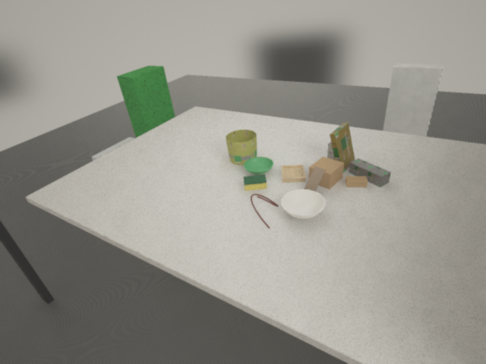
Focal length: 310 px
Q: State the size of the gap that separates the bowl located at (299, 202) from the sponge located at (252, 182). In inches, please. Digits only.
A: 4.8
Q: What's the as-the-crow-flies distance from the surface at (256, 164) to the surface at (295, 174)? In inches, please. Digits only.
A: 7.6
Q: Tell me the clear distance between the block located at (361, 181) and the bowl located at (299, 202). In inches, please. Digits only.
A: 5.8
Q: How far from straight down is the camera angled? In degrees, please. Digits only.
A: 57
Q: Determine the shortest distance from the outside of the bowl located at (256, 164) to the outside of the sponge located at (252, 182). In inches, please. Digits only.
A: 1.0
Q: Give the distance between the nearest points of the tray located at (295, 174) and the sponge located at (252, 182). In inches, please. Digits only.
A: 2.5
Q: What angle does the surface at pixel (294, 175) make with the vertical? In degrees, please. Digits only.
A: 84
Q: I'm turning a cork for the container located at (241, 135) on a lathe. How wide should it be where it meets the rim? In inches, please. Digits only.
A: 5.3
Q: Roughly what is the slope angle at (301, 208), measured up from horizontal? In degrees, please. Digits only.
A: 0
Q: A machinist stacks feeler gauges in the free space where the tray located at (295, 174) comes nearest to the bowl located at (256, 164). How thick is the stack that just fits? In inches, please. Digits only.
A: 1.3
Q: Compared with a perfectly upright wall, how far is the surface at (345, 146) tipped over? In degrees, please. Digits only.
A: 15
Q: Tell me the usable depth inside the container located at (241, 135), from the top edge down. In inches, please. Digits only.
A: 4.4
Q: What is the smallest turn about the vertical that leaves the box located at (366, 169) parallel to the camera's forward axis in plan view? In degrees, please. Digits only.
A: 30
